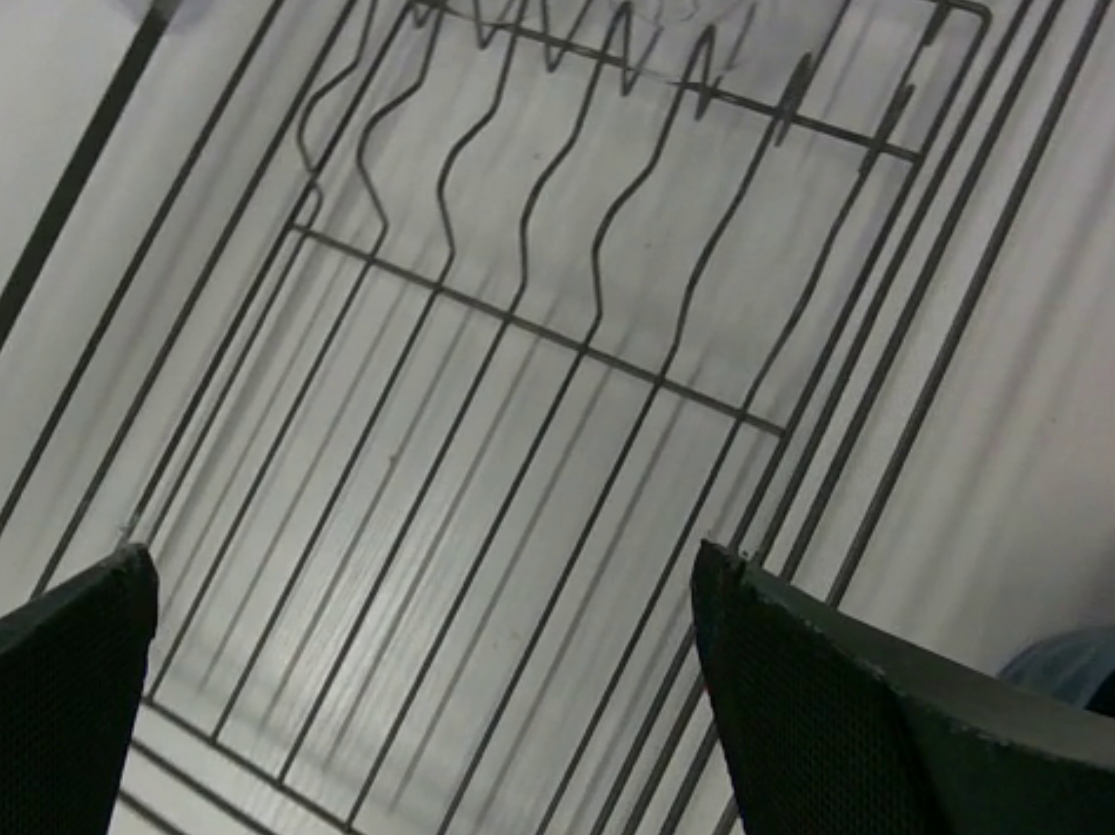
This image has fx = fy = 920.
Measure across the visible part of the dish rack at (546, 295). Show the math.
Real size ≈ 29.8 cm
Edges: (80, 141), (888, 494)
Size in the image = √((888 − 80)² + (494 − 141)²) = 882 px
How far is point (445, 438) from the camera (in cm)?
35.6
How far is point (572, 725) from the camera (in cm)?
32.8
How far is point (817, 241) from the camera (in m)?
0.341
